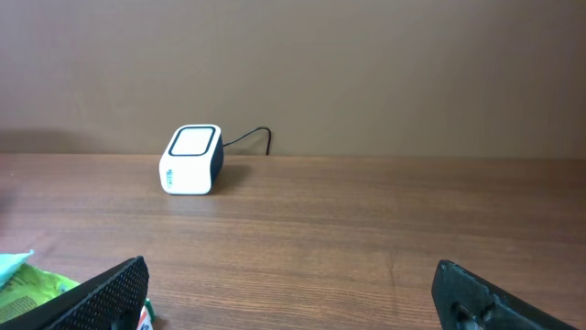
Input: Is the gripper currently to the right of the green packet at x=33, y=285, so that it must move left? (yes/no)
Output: Yes.
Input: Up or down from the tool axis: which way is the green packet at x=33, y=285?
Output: down
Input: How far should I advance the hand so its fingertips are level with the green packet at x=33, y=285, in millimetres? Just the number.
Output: 155
